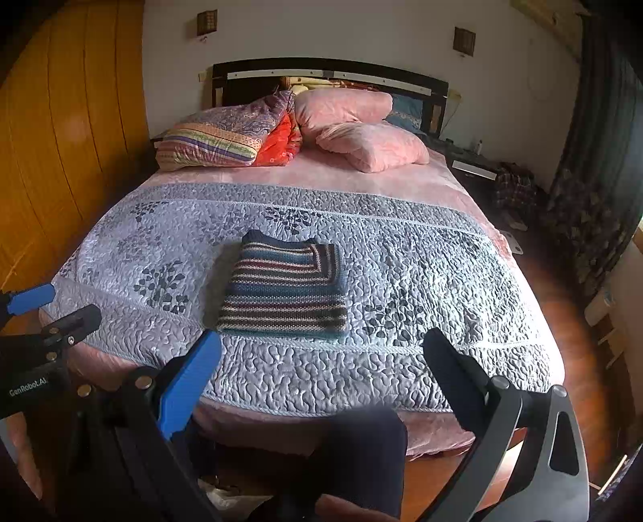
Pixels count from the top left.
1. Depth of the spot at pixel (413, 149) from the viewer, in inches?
52.7
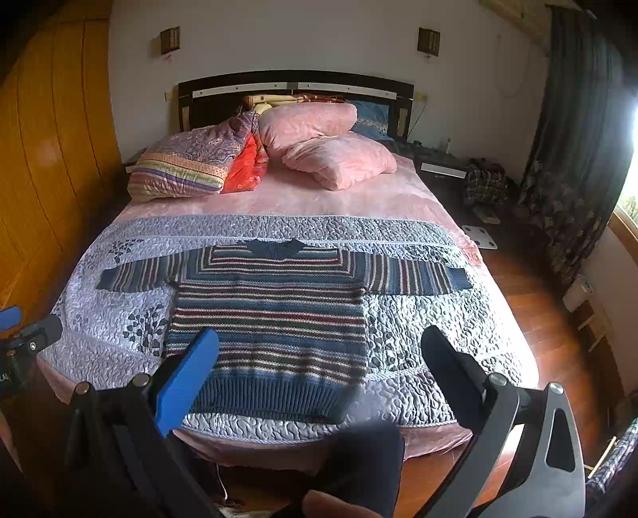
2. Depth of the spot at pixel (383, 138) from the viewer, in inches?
66.3
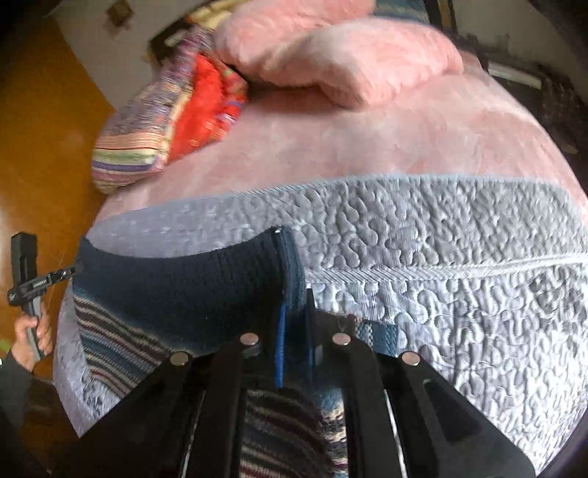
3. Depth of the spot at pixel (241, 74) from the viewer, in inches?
20.8
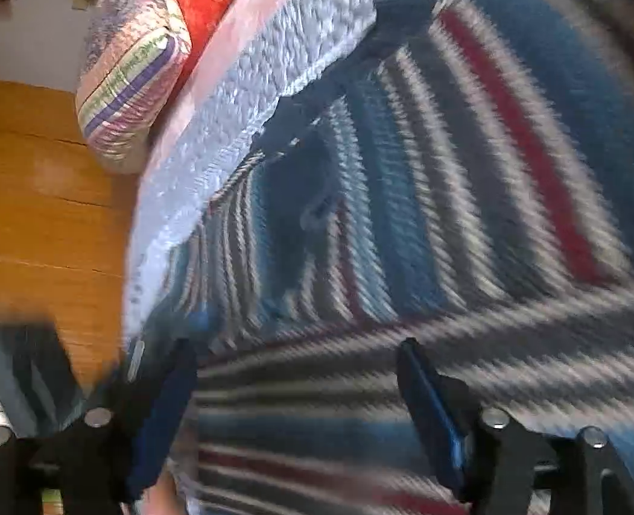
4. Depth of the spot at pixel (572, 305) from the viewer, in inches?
4.6
